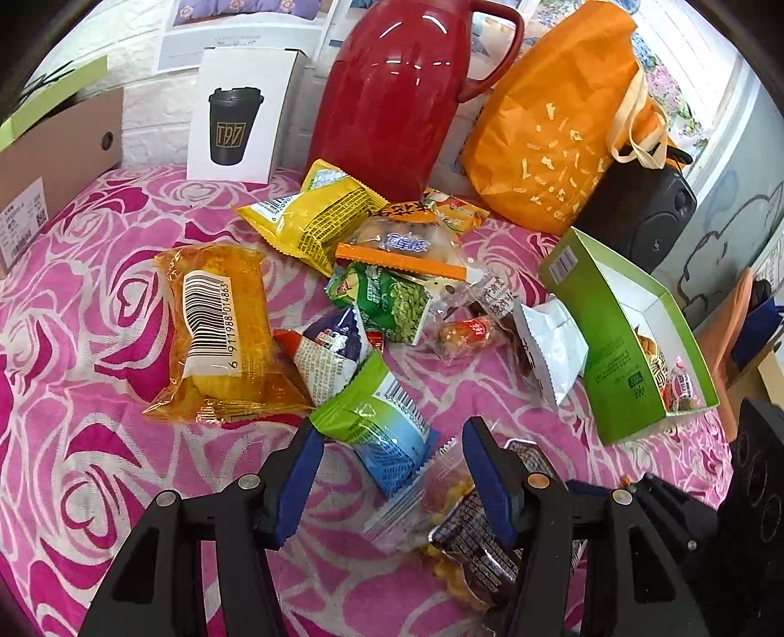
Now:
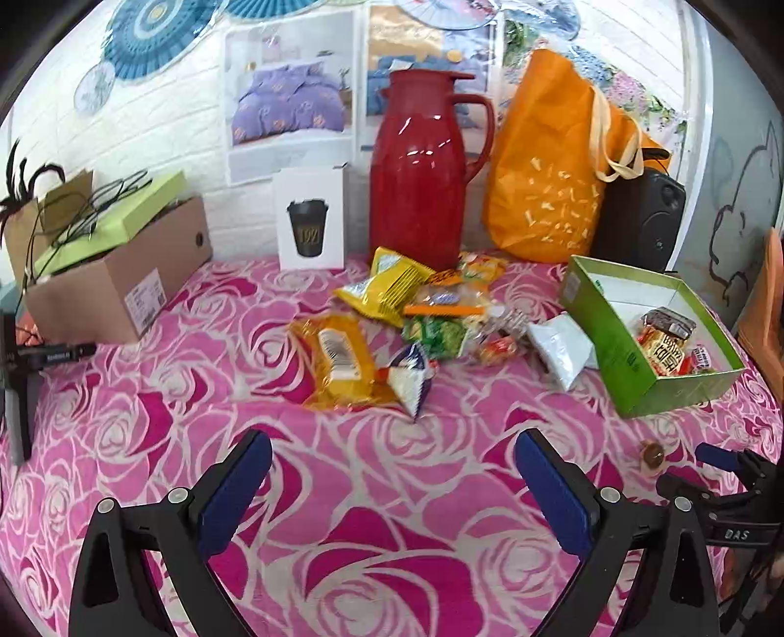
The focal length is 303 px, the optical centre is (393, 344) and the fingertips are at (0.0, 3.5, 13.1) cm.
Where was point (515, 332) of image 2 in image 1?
[494, 311]
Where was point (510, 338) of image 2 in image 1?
[489, 319]
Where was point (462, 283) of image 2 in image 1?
[435, 225]
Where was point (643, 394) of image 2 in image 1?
[645, 425]
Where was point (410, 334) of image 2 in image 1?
[340, 290]
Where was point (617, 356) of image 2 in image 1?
[614, 369]
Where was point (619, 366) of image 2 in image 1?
[615, 381]
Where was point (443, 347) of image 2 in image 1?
[392, 322]
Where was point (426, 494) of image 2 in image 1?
[346, 574]
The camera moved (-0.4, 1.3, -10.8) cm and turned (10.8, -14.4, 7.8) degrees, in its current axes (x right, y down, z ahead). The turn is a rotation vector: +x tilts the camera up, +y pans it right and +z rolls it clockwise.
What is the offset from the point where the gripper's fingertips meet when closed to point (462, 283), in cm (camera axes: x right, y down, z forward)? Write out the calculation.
Match in image 1: (435, 225)
Lens distortion: small
Without the rotation = (435, 225) rotated by (-10.8, 14.4, -7.8) degrees = (499, 272)
Disparity in x = 499 - 462 = 37 px
Pixels from centre = 499 - 393 = 106 px
Depth = (focal length * move right - pixels from centre * move ahead) / disparity = (303 * (-0.4) - 106 * (-10.8)) / 37 = (-121.2 - (-1144.8)) / 37 = 1023.6 / 37 = 27.7 cm
Right of the camera ≈ 6.5 cm
Down from the camera ≈ -5.7 cm
From the fingertips = (right, down, depth) - fingertips = (6.5, -5.7, 27.7) - (0.0, 3.5, 13.1) = (6.5, -9.2, 14.6) cm
Is that point where the fingertips would close? no
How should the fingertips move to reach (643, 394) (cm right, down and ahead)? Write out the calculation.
Match in image 1: (645, 425)
Lens distortion: too large to triangulate
Depth ≈ 20.8 cm
Right of the camera ≈ 23.4 cm
Down from the camera ≈ 4.7 cm
From the fingertips = (right, down, depth) - fingertips = (23.4, 4.7, 20.8) - (0.0, 3.5, 13.1) = (23.4, 1.2, 7.7) cm
Is that point where the fingertips would close? no
